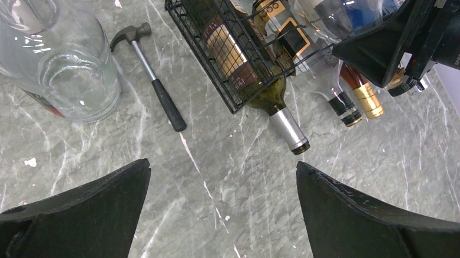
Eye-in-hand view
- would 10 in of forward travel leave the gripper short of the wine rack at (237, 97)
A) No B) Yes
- A) No
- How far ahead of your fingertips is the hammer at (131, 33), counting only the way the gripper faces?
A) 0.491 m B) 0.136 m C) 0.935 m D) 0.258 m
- D) 0.258 m
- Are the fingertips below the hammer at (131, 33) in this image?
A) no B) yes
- B) yes
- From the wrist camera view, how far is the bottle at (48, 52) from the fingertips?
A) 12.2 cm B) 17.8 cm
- B) 17.8 cm
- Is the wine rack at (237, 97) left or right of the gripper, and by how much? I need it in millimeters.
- 12 mm right
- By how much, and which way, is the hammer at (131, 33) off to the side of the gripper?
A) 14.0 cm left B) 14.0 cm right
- A) 14.0 cm left
